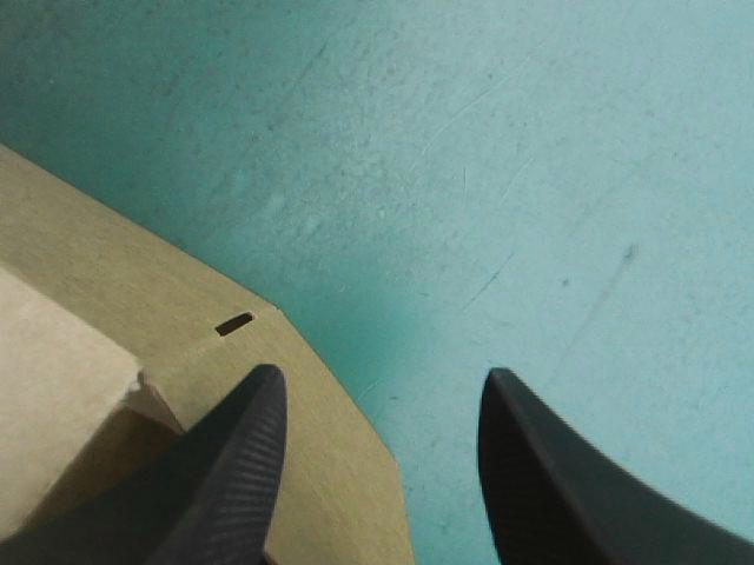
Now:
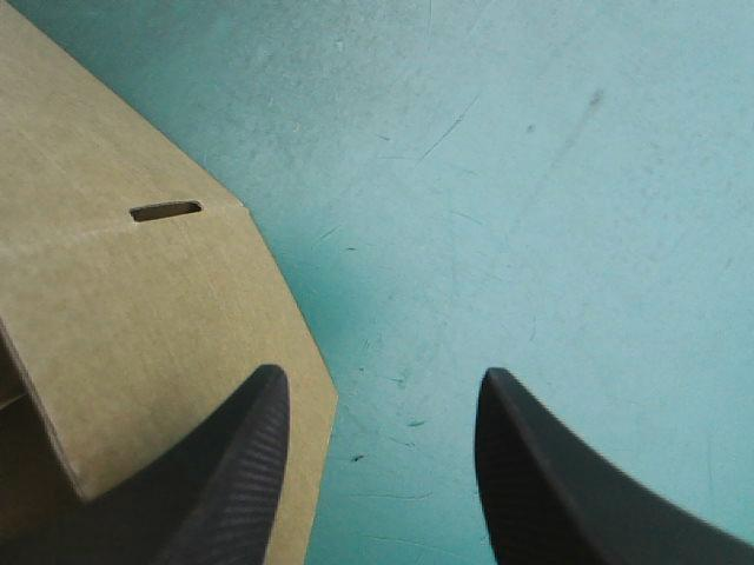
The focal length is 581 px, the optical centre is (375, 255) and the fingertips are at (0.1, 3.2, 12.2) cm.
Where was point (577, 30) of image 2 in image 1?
[608, 189]
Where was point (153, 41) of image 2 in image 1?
[215, 217]
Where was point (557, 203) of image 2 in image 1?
[595, 353]
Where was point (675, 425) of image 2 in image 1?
out of view
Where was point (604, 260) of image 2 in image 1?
[645, 409]
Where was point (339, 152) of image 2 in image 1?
[382, 309]
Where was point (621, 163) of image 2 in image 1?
[659, 313]
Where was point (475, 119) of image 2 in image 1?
[511, 275]
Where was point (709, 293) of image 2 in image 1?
out of view
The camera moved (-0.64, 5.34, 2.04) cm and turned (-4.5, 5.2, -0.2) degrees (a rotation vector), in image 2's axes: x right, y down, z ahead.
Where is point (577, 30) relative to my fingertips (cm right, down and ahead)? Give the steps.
Same point in image 1: (608, 189)
Lens distortion: small
Corrected for the turn = (608, 189) rotated by (4.5, -5.2, 0.2) degrees = (551, 146)
Shift in y = 146 - 30 = 116 px
Pixels from centre = 146 - 255 = -109 px
Depth = (focal length · move down - pixels from centre · move ahead) / shift = (581 · 5.34 - (-109) · 2.04) / 116 = (3102.54 - (-222.36)) / 116 = 3324.9 / 116 = 28.7 cm
Right of the camera = (x - centre x) · depth / focal length = (577 - 375) · 28.7 / 581 = 10.0 cm
Down from the camera = (y - centre y) · depth / focal length = (30 - 255) · 28.7 / 581 = -11.1 cm
Offset = (right, down, depth) - fingertips = (10.0, -11.1, 28.7) - (0.1, 3.2, 12.2) = (9.9, -14.3, 16.5) cm
If I closed now, would that point be between the fingertips? no
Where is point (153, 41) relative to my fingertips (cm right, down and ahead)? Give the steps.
Same point in image 1: (215, 217)
Lens distortion: small
Corrected for the turn = (215, 217) rotated by (4.5, -5.2, 0.2) degrees = (155, 168)
Shift in y = 168 - 41 = 127 px
Pixels from centre = 168 - 255 = -87 px
Depth = (focal length · move down - pixels from centre · move ahead) / shift = (581 · 5.34 - (-87) · 2.04) / 127 = (3102.54 - (-177.48)) / 127 = 3280.02 / 127 = 25.8 cm
Right of the camera ≈ -9.7 cm
Down from the camera ≈ -9.4 cm
Offset = (right, down, depth) - fingertips = (-9.7, -9.4, 25.8) - (0.1, 3.2, 12.2) = (-9.8, -12.6, 13.6) cm
If I closed now, would that point be between the fingertips? no
